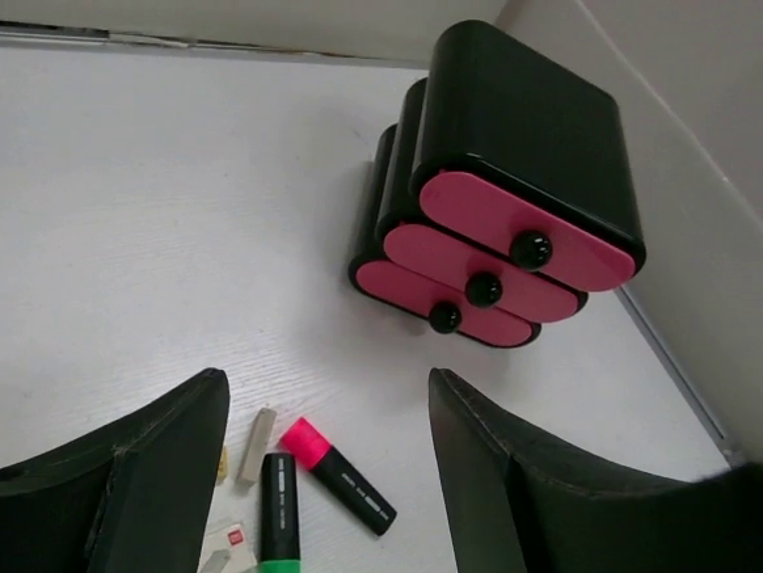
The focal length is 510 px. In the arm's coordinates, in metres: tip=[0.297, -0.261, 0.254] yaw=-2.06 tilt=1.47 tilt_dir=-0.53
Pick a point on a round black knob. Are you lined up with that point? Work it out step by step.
Round black knob: pixel (531, 249)
Where the gripper would land if lowered straight down: (200, 529)
Offset right in the image ≈ 0.183 m
Offset up in the image ≈ 0.172 m
Image right, in the arm's axes = (cos(yaw), sin(yaw)) = (cos(-2.06), sin(-2.06)) = (-0.470, -0.883)
Image up, in the arm's axes = (-sin(yaw), cos(yaw)) = (0.883, -0.470)
Move = offset right * image right + offset up * image up = 0.183 * (-0.470, -0.883) + 0.172 * (0.883, -0.470) = (0.066, -0.242) m
New position = tip + move = (0.297, -0.261) + (0.066, -0.242) = (0.363, -0.503) m
Length of the move = sqrt(0.066^2 + (-0.242)^2) = 0.251 m
Lined up (within 0.02 m)? 0.251 >= 0.02, so no
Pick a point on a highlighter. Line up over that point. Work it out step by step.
Highlighter: pixel (300, 439)
Where the gripper would land if lowered straight down: (200, 529)
Offset right in the image ≈ 0.062 m
Offset up in the image ≈ 0.064 m
Image right, in the arm's axes = (cos(yaw), sin(yaw)) = (cos(-2.06), sin(-2.06)) = (-0.470, -0.883)
Image up, in the arm's axes = (-sin(yaw), cos(yaw)) = (0.883, -0.470)
Move = offset right * image right + offset up * image up = 0.062 * (-0.470, -0.883) + 0.064 * (0.883, -0.470) = (0.027, -0.085) m
New position = tip + move = (0.297, -0.261) + (0.027, -0.085) = (0.324, -0.346) m
Length of the move = sqrt(0.027^2 + (-0.085)^2) = 0.089 m
Lined up to begin with (within 0.02 m)? 0.089 >= 0.02, so no
